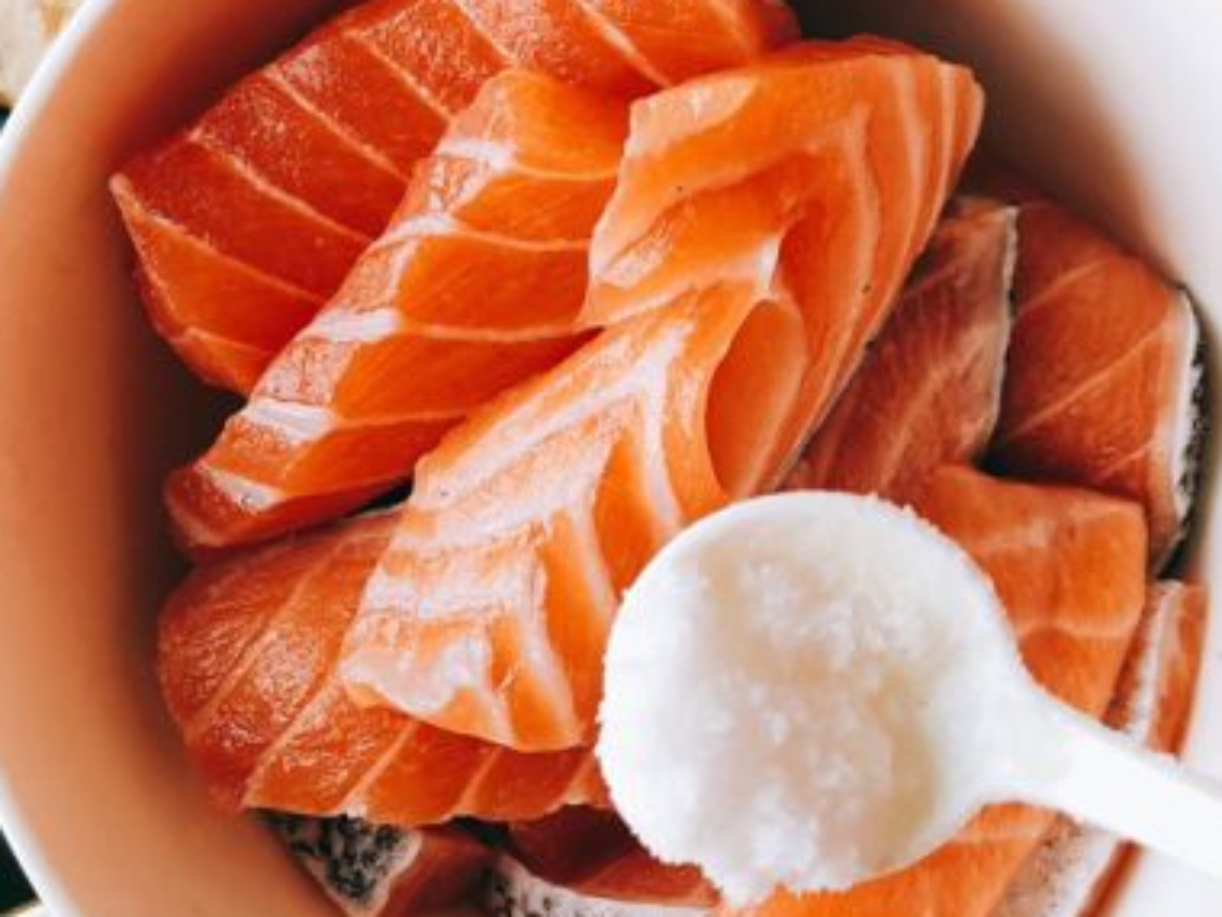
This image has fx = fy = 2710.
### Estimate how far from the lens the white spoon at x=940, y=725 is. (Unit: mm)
Around 279 mm

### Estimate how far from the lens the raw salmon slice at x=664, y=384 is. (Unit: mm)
Around 305 mm

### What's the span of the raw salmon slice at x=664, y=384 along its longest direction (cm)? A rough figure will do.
Around 9 cm

